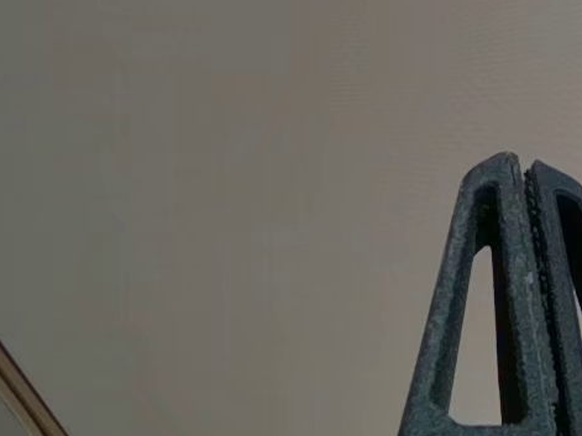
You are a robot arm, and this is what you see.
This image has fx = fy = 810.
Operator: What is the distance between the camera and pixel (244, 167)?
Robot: 61.4 cm
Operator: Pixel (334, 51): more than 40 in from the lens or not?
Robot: no
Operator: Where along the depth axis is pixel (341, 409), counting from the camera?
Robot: 79.3 cm
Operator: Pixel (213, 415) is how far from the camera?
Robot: 83.1 cm
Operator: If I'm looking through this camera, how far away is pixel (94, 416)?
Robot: 86.2 cm
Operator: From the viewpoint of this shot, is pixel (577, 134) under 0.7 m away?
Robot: yes
